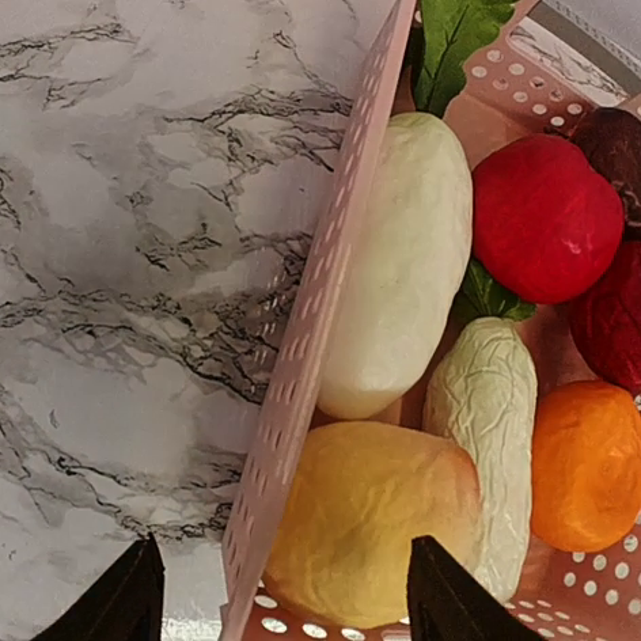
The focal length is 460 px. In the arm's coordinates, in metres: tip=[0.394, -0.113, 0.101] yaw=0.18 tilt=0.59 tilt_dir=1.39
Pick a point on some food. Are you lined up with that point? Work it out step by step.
Food: pixel (375, 485)
Going straight down, the gripper lands at: (272, 542)
Gap right in the picture ≈ 0.032 m
Gap up in the picture ≈ 0.009 m
Picture right, in the arm's axes = (cos(yaw), sin(yaw)) = (cos(0.18), sin(0.18)) = (0.984, 0.179)
Picture up, in the arm's axes = (-sin(yaw), cos(yaw)) = (-0.179, 0.984)
Move = gap right × picture right + gap up × picture up = 0.032 × (0.984, 0.179) + 0.009 × (-0.179, 0.984) = (0.030, 0.015) m
New position = tip + move = (0.394, -0.113) + (0.030, 0.015) = (0.424, -0.098) m
Distance to move = √(0.030² + 0.015²) = 0.034 m
Lined up (within 0.02 m)? 0.034 ≥ 0.02, so no
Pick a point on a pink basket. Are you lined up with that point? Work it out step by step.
Pink basket: pixel (607, 594)
Going straight down, the gripper lands at: (272, 542)
Gap right in the picture ≈ 0.174 m
Gap up in the picture ≈ -0.077 m
Picture right, in the arm's axes = (cos(yaw), sin(yaw)) = (cos(0.18), sin(0.18)) = (0.984, 0.179)
Picture up, in the arm's axes = (-sin(yaw), cos(yaw)) = (-0.179, 0.984)
Move = gap right × picture right + gap up × picture up = 0.174 × (0.984, 0.179) + (-0.077) × (-0.179, 0.984) = (0.185, -0.045) m
New position = tip + move = (0.394, -0.113) + (0.185, -0.045) = (0.579, -0.158) m
Distance to move = √(0.185² + (-0.045)²) = 0.190 m
Lined up (within 0.02 m)? 0.190 ≥ 0.02, so no
